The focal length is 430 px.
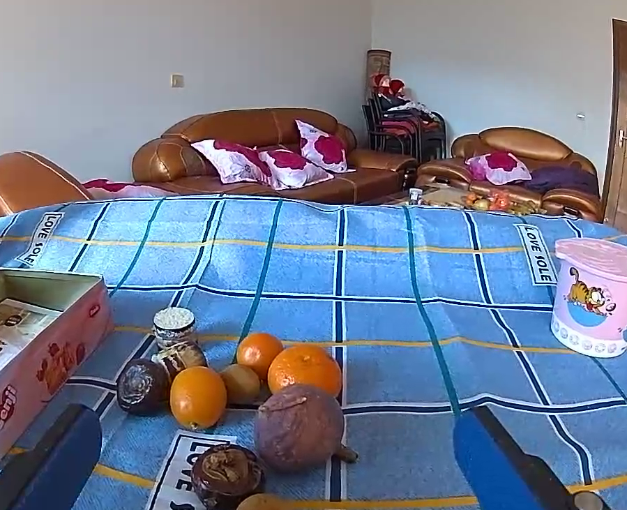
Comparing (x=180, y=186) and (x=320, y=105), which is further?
(x=320, y=105)

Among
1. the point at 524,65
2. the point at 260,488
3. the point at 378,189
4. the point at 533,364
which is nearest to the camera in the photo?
the point at 260,488

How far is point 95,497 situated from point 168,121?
9.421 ft

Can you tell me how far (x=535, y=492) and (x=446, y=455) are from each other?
0.176 m

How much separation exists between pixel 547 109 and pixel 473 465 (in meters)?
4.310

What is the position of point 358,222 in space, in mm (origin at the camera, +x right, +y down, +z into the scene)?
(53, -37, 497)

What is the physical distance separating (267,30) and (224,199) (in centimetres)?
322.0

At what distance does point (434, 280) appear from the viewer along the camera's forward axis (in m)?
0.443

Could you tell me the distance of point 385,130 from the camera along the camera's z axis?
3.979m

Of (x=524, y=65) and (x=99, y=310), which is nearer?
(x=99, y=310)

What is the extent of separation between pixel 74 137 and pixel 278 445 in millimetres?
2573

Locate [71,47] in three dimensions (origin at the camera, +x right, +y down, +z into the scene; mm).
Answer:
(-1389, -1266, 2023)

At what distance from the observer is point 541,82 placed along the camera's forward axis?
136.08 inches

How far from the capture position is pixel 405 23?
4.064 metres

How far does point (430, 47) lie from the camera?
399.5 cm

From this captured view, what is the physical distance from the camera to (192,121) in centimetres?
271.5

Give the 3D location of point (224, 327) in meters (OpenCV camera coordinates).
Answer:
(-0.076, 0.062, 0.360)

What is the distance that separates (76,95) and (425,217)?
241.8 cm

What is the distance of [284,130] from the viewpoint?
317.3 cm

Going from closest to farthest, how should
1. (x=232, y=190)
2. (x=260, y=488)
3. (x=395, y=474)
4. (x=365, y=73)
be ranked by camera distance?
(x=260, y=488)
(x=395, y=474)
(x=232, y=190)
(x=365, y=73)

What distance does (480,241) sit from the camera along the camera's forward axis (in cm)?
47.1

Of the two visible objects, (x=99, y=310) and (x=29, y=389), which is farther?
(x=99, y=310)

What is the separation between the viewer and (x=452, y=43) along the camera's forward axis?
3.846 m
